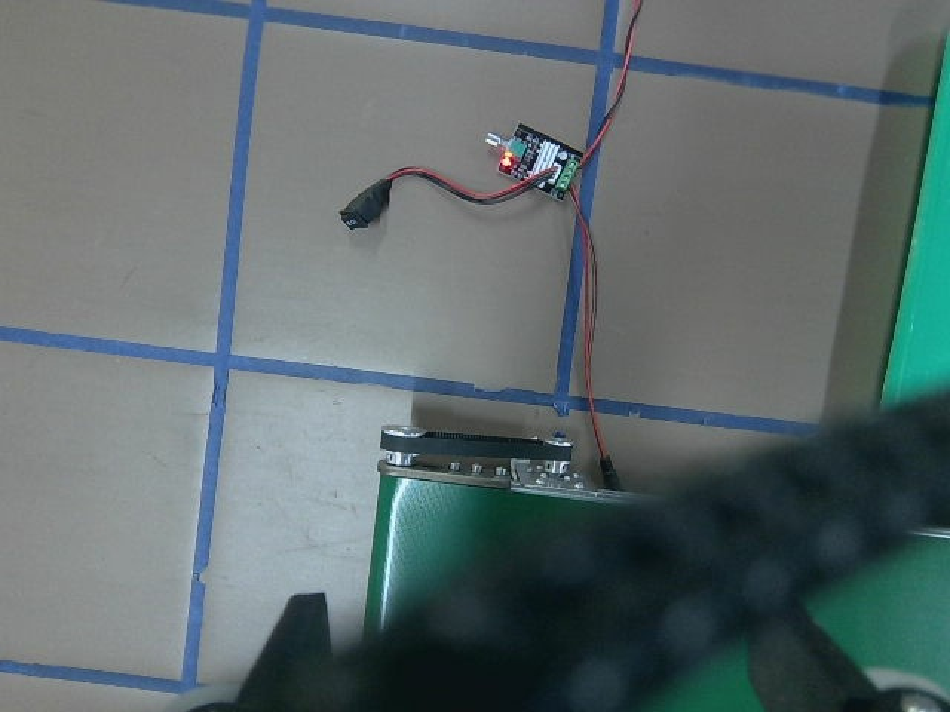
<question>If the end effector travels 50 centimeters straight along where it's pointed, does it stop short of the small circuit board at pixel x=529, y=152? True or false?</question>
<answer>False.</answer>
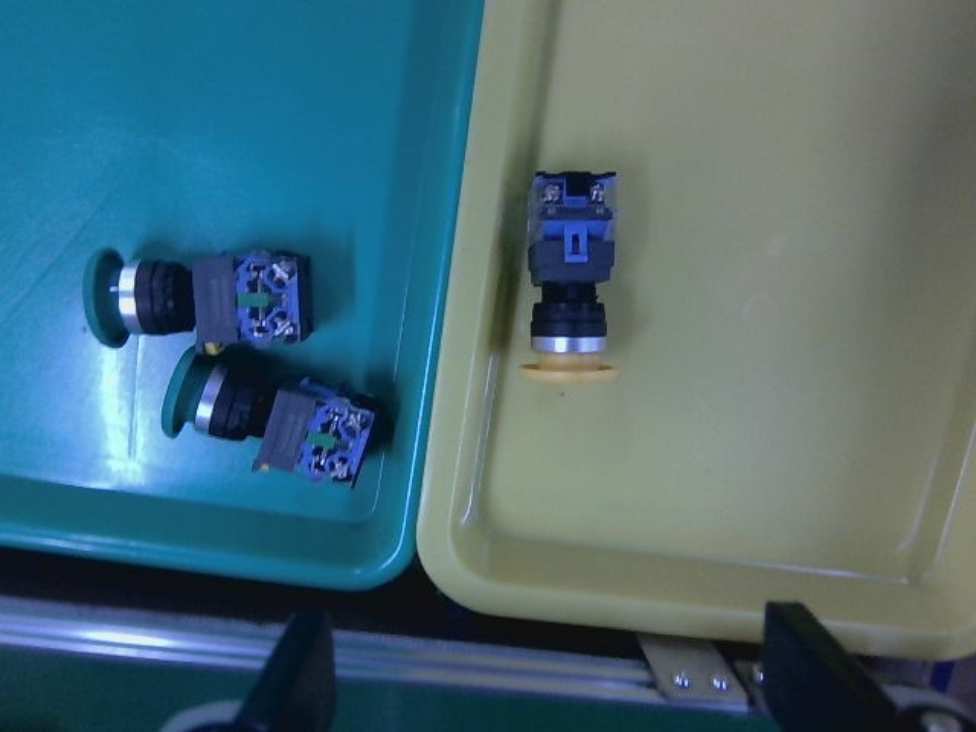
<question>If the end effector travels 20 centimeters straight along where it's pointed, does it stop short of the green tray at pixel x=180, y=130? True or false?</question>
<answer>False.</answer>
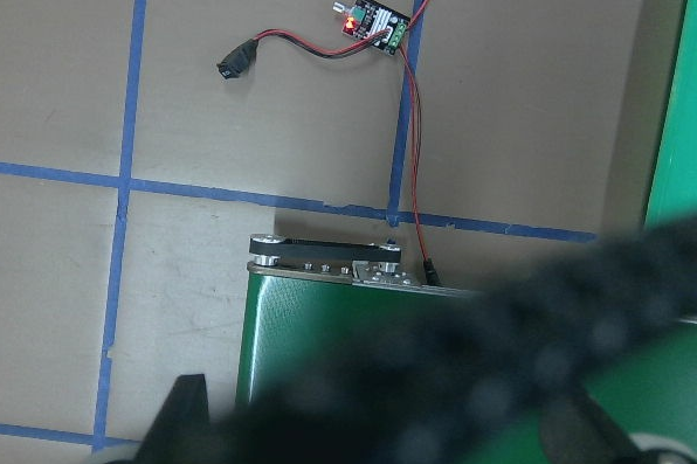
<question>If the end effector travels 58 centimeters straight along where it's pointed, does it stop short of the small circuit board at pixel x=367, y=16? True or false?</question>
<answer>False.</answer>
